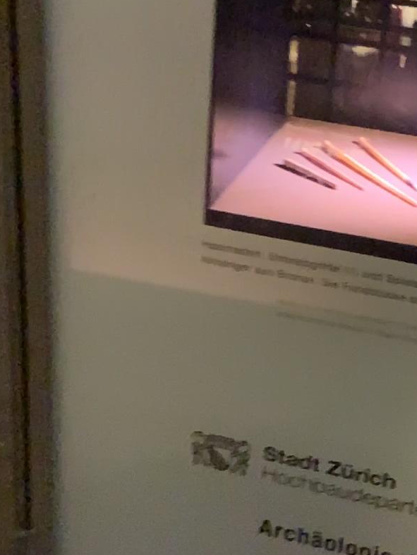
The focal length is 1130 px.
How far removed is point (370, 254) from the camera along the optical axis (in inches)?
26.7

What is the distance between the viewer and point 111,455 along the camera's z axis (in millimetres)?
785

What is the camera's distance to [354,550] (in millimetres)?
756

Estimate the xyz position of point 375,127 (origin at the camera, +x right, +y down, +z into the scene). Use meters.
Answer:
(0.13, -0.12, 0.87)

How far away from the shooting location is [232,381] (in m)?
0.73

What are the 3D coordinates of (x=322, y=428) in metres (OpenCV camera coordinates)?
(0.07, 0.10, 0.72)

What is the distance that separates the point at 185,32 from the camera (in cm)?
63

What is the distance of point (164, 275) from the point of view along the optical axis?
71 cm

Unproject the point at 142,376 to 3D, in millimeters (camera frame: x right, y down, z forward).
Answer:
(-43, 64, 748)

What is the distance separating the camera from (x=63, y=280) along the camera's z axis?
0.73m

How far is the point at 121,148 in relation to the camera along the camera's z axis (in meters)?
0.68

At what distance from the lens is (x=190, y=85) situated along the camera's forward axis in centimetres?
64
